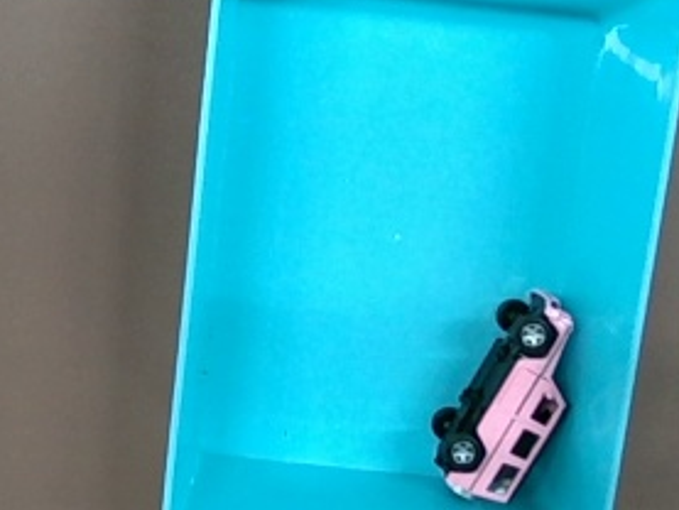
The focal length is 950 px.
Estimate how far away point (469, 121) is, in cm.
58.1
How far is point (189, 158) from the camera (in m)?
0.585
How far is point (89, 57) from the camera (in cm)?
57.5
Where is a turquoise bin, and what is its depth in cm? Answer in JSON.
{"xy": [440, 126], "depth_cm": 58.1}
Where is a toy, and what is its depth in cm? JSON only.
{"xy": [511, 408], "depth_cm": 55.6}
